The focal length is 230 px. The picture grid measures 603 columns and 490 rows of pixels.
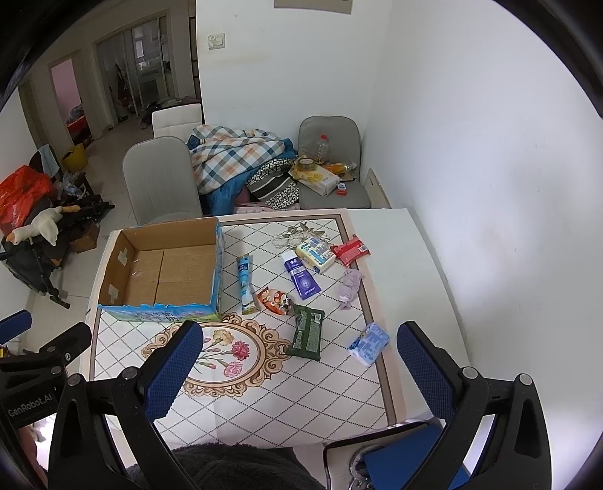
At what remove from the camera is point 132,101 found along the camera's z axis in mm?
2830

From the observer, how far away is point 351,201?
1212mm

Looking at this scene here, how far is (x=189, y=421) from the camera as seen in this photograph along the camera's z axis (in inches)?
14.77

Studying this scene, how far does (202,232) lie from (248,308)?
246 mm

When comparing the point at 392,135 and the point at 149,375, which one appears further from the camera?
the point at 392,135

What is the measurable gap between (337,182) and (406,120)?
0.529 meters

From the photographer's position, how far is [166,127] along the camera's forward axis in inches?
46.17

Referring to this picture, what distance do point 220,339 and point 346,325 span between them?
0.307 metres

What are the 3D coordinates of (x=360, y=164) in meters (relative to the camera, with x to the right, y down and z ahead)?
(0.382, -0.562, 1.335)

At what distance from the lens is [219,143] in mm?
1044

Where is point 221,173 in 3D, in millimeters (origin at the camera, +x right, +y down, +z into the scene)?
(-385, -401, 1053)

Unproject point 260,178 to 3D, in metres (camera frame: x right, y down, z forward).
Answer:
(-0.200, -0.396, 1.135)

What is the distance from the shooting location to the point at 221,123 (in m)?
1.123

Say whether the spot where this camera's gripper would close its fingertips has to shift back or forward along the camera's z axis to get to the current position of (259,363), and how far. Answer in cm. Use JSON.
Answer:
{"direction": "forward", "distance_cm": 34.9}

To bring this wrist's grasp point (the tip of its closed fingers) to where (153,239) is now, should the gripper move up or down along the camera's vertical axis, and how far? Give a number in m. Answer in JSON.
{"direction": "up", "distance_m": 0.084}

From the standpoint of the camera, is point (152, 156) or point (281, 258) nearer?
point (281, 258)

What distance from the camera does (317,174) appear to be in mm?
1198

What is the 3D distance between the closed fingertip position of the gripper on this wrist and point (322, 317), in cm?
43.5

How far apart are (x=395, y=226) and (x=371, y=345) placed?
1.456ft

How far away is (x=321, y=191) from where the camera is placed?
119.9 centimetres

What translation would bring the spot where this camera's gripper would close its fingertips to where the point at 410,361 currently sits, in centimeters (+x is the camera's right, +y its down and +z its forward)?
(5.3, 1.4, -3.5)

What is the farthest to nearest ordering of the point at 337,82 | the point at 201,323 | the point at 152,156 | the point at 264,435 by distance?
1. the point at 337,82
2. the point at 152,156
3. the point at 201,323
4. the point at 264,435

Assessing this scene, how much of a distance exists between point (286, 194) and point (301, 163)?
0.197 m

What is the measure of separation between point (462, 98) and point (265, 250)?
0.757 m

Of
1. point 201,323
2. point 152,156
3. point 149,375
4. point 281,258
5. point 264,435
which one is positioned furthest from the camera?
point 152,156

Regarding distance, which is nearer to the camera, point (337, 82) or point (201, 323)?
point (201, 323)

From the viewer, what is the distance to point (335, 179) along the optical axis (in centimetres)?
119.4
